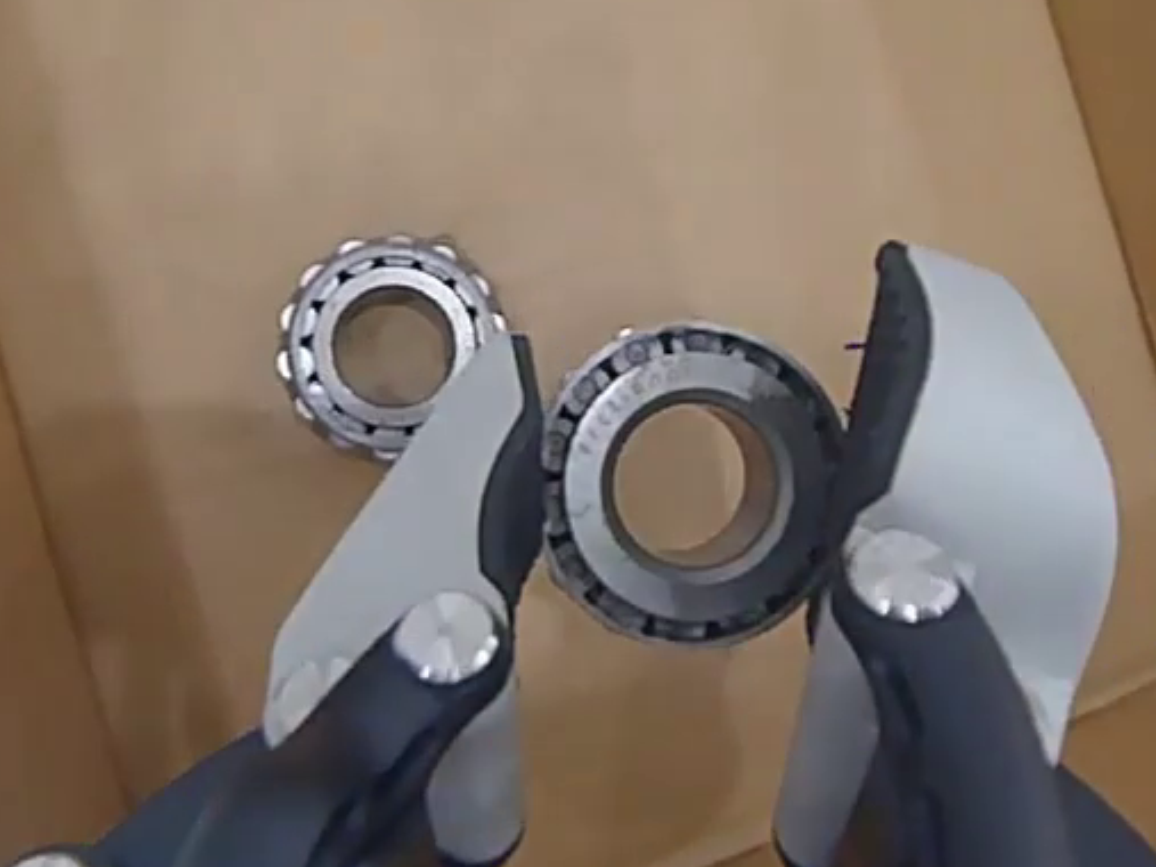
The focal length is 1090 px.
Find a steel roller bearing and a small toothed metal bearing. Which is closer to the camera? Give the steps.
Steel roller bearing: at (760, 564), depth ≈ 12.3 cm
Small toothed metal bearing: at (427, 272), depth ≈ 17.3 cm
Comparison: 12.3 < 17.3
Closer: steel roller bearing
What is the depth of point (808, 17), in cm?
19.7
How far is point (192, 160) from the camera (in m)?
0.178
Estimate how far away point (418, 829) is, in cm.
8.3
